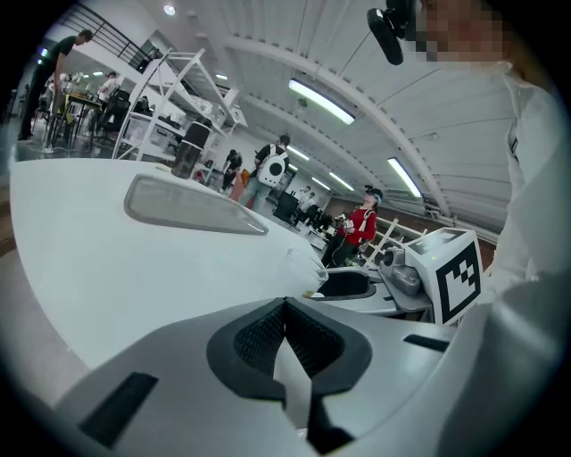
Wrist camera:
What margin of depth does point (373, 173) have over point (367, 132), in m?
1.37 meters
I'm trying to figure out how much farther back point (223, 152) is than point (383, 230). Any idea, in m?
0.82 meters
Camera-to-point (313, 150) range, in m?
4.18 meters
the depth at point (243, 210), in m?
0.50 meters
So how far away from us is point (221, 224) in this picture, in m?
0.30 meters
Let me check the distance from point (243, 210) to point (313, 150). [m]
4.66 meters
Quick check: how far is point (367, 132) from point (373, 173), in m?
1.74 meters
